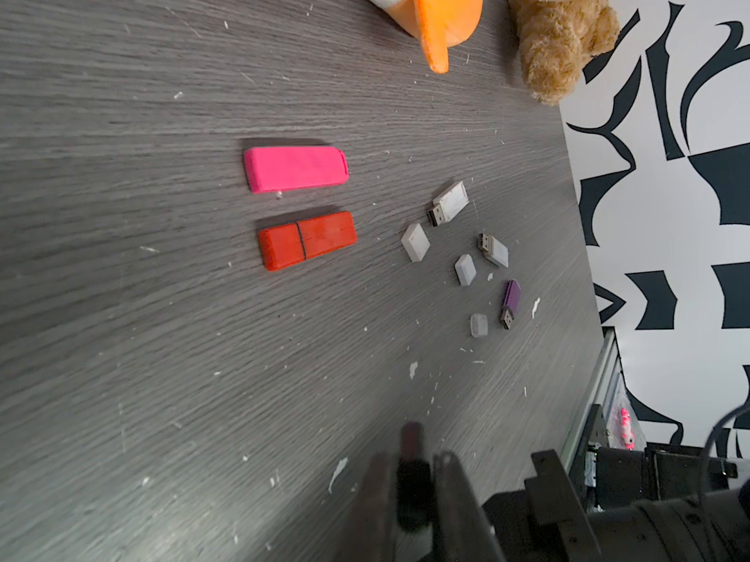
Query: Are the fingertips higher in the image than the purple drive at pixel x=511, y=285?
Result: No.
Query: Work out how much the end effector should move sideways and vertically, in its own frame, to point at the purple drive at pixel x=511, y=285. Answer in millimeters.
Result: Shift 98 millimeters to the right and 126 millimeters down.
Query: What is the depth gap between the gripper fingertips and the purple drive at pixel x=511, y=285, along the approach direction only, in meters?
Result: Approx. 0.275 meters.
